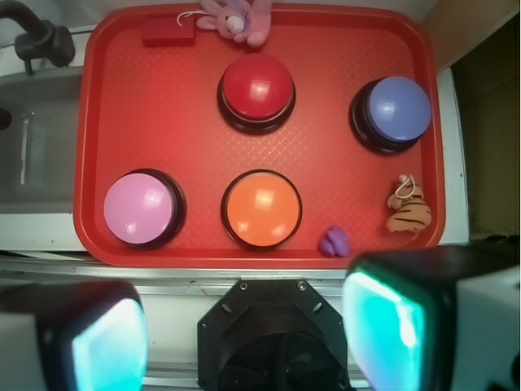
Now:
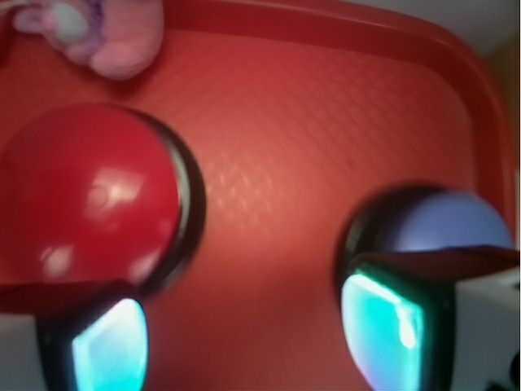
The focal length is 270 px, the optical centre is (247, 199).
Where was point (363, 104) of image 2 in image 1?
[357, 51]
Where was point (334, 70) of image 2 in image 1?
[343, 36]
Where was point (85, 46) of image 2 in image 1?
[243, 34]
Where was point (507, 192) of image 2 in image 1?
[431, 83]
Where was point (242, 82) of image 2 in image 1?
[302, 45]
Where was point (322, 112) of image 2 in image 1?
[338, 56]
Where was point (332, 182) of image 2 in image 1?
[345, 85]
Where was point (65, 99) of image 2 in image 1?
[228, 58]
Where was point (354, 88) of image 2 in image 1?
[352, 44]
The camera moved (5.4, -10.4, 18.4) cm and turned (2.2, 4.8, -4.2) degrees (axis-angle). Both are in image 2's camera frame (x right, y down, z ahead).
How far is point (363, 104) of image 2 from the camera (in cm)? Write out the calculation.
Match in image 1: (357, 51)
Lens distortion: too large to triangulate
Depth by eye ≈ 14.4 cm
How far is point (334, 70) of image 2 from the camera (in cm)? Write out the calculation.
Match in image 1: (343, 36)
Lens distortion: too large to triangulate
Depth by eye ≈ 14.4 cm
